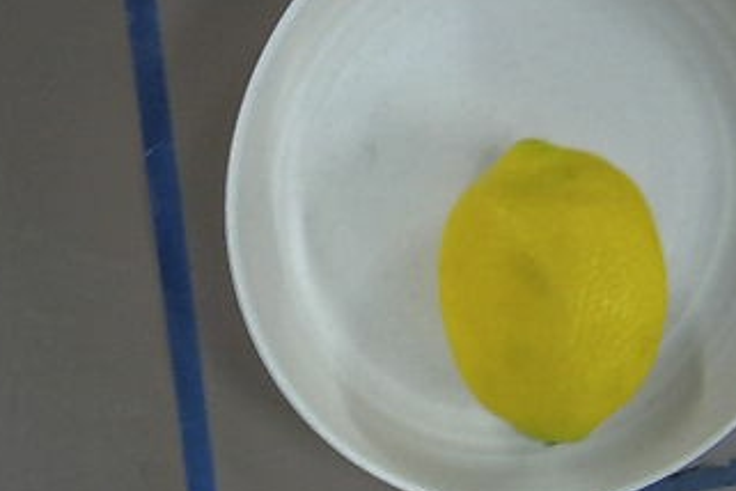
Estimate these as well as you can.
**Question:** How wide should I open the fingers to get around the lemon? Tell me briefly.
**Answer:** Maybe 7.4 cm.

